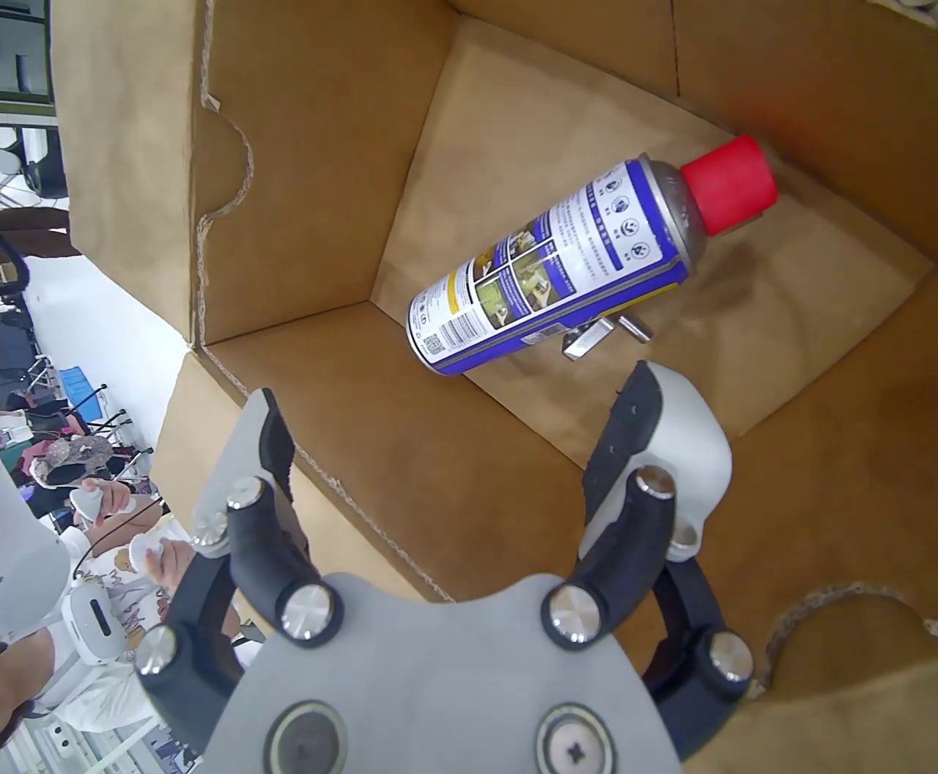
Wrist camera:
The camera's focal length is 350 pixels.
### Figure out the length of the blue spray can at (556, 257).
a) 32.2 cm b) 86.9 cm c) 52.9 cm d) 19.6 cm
d

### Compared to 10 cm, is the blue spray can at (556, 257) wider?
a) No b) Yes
a

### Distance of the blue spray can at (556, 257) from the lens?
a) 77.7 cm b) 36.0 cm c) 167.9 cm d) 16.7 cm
d

